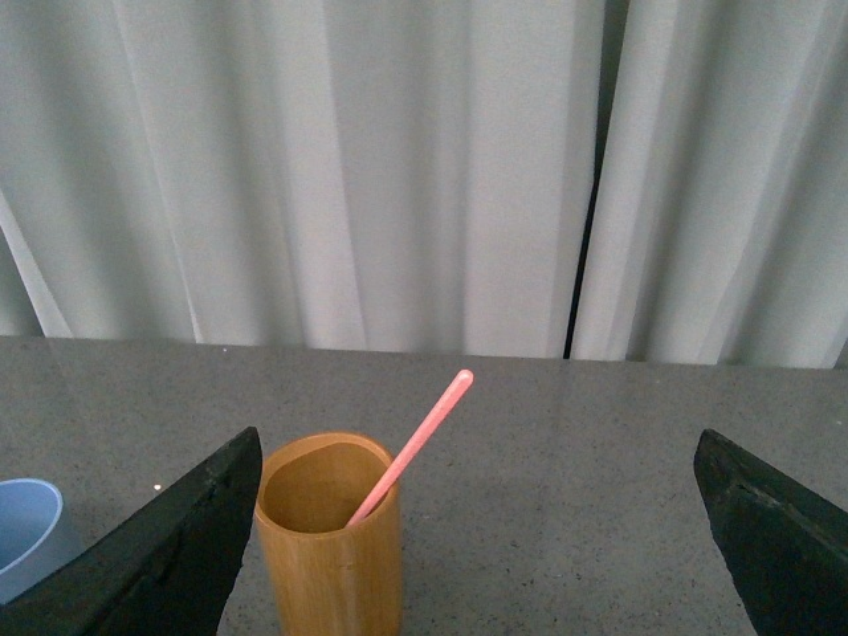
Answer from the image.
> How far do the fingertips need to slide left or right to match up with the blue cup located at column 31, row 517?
left: 261 millimetres
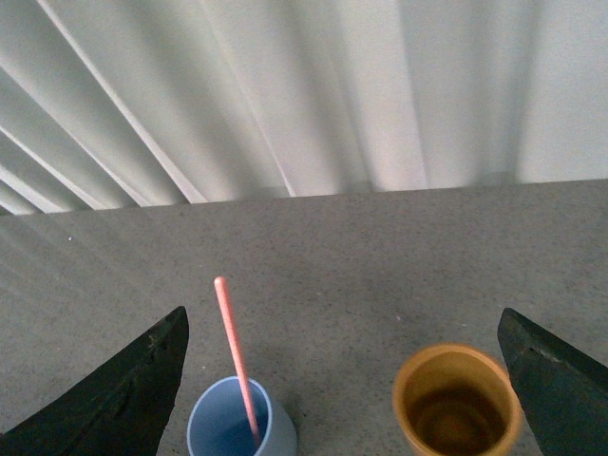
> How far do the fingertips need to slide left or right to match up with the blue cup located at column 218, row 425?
left: 90 millimetres
